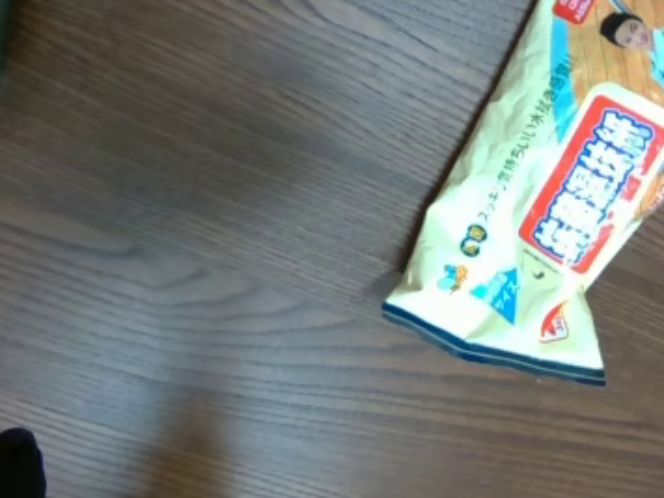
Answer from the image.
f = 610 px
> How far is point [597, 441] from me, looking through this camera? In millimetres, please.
I'd estimate 414 mm.
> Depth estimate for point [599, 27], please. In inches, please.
It's roughly 11.9 in from the lens.
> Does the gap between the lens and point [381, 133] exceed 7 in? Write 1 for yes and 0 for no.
1
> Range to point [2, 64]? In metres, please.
Close to 0.298 m.
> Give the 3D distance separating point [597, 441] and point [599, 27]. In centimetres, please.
I get 27.5 cm.
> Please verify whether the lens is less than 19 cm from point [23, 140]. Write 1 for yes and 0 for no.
0
